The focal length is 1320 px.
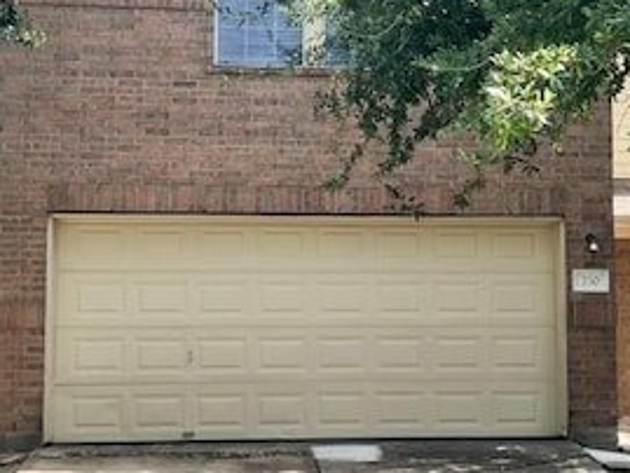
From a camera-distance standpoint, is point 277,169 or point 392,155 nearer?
point 392,155

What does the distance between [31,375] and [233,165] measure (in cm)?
272

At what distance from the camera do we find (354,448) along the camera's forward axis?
41.2ft

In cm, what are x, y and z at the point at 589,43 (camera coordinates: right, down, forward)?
(121, -85, 573)

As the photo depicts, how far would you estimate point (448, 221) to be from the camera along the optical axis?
518 inches

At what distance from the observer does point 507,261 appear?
13220 mm

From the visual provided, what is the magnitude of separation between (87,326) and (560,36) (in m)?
7.76

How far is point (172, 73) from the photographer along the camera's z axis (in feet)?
42.1

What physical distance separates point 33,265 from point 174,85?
216 centimetres

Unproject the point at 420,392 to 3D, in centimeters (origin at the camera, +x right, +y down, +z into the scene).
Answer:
(104, 153, 1307)

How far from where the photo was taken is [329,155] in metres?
12.9

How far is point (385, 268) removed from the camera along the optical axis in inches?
517

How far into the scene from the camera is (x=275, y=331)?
1298cm

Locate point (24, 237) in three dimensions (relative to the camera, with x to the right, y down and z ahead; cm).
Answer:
(-272, 0, 1266)

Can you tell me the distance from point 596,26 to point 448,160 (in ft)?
24.6

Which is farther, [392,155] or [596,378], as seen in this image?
[596,378]

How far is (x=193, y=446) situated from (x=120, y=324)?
4.45 ft

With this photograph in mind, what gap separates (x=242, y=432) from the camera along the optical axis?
508 inches

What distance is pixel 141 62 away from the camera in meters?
12.8

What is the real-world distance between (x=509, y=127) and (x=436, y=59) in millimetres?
1590

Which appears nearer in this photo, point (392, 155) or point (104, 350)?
point (392, 155)
